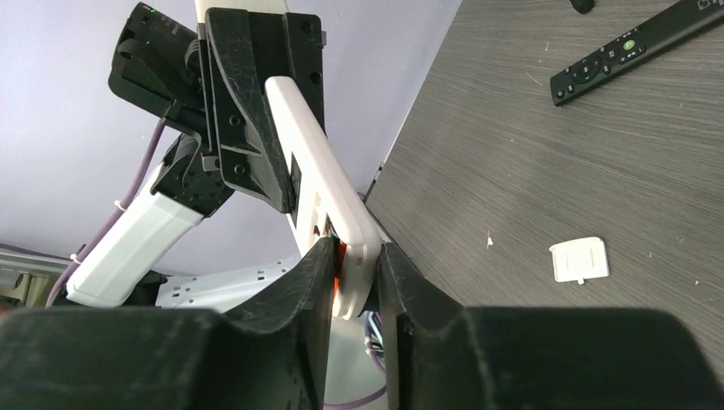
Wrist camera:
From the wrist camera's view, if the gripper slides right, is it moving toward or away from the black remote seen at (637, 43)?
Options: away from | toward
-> toward
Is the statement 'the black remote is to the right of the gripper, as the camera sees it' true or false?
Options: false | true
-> true
